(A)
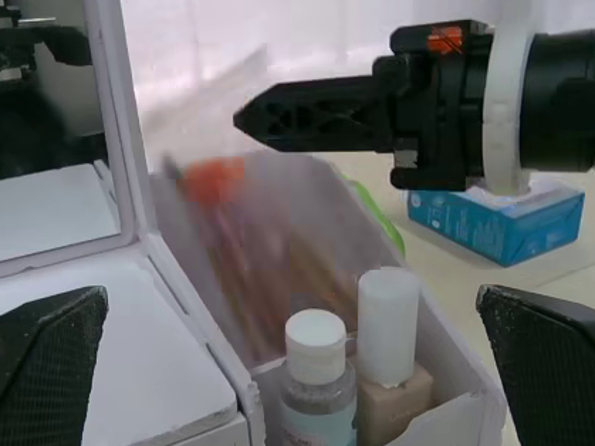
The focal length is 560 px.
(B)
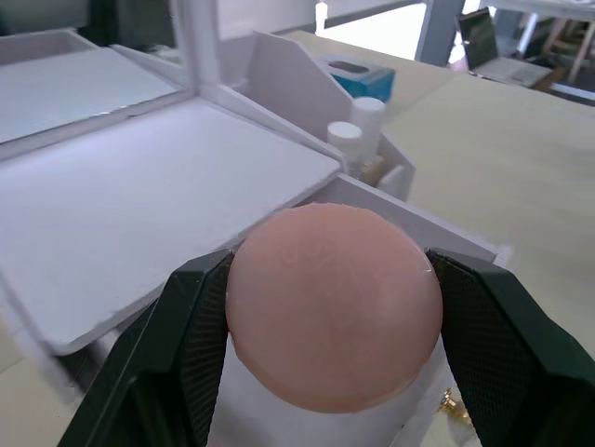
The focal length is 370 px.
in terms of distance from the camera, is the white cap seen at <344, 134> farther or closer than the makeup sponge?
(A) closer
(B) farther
B

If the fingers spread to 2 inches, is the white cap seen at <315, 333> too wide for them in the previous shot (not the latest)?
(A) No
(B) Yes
A

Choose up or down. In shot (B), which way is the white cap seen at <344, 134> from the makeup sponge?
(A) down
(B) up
B

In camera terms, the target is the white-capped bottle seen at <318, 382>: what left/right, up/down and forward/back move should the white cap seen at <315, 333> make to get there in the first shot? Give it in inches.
0.0 inches to the right, 0.8 inches down and 0.0 inches back

